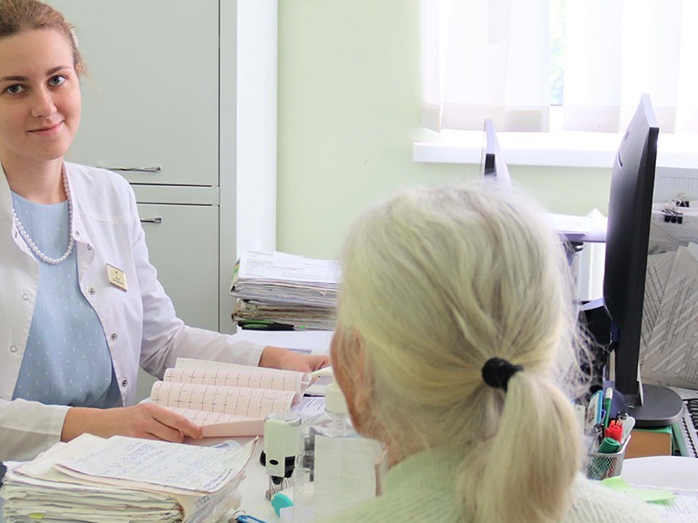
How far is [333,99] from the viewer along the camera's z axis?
3.03 m

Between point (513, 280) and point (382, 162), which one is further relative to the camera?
point (382, 162)

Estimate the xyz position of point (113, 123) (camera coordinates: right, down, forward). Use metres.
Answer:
(-0.59, -0.34, 2.52)

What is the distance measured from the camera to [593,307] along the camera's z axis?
1.63 meters

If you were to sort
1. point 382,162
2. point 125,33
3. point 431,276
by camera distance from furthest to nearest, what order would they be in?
point 382,162, point 125,33, point 431,276

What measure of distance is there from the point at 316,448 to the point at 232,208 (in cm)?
134

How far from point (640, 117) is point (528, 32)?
1224mm

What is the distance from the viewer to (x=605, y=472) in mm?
1415

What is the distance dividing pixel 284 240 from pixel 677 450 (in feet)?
5.51

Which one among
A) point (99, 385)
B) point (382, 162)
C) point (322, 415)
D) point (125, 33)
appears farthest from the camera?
point (382, 162)

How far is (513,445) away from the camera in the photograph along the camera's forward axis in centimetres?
74

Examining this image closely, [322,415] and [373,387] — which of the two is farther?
[322,415]

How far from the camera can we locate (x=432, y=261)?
0.79 metres

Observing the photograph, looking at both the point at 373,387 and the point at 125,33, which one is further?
the point at 125,33

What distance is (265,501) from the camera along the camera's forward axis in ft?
4.52

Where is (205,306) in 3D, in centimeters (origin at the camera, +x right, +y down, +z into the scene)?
(-36, 11, 255)

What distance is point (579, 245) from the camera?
2051 millimetres

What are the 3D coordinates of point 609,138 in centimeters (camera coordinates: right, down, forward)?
(76, -36, 303)

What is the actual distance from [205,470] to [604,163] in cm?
193

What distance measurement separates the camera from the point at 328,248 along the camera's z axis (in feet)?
10.2

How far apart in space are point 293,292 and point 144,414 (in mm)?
853

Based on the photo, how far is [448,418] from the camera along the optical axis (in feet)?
2.65

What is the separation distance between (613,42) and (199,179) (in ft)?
4.01
